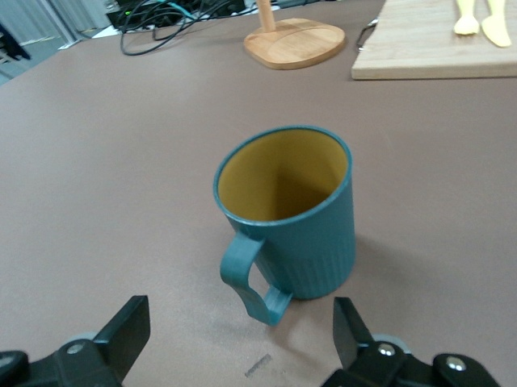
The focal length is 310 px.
Dragging the cutting board @ (414, 43) to the left in the image: away from the centre or toward the centre? -> toward the centre
Which way should the gripper drift, left or right, to bump into the cutting board @ (414, 43)? -> right
